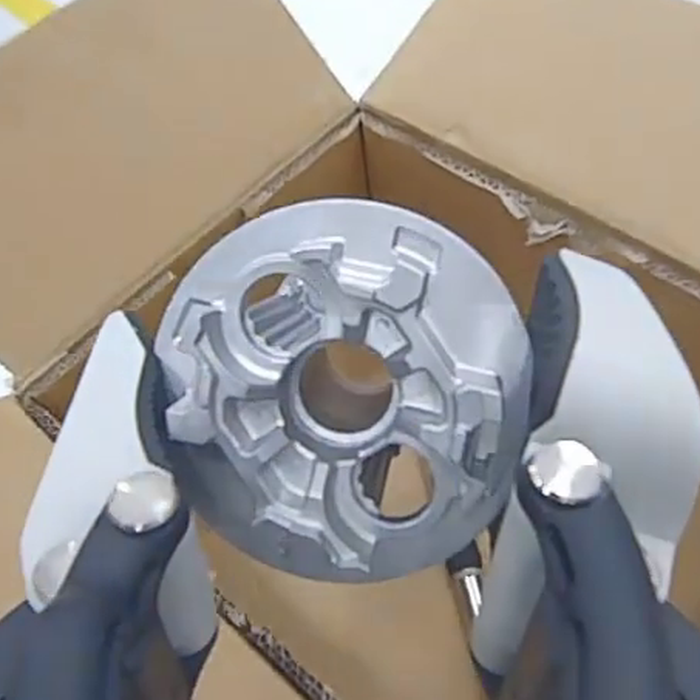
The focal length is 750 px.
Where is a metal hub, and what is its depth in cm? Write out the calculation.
Position in the image: (289, 430)
Edge pixels: (324, 202), (370, 580)
Apparent size = sqrt((370 - 324)**2 + (580 - 202)**2) = 381 px
Actual size ~ 5.6 cm
Depth = focal length * actual size / apparent size = 750 * 5.6 / 381 = 11.0 cm
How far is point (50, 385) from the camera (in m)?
0.331
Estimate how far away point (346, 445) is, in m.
0.109
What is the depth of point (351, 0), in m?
1.746
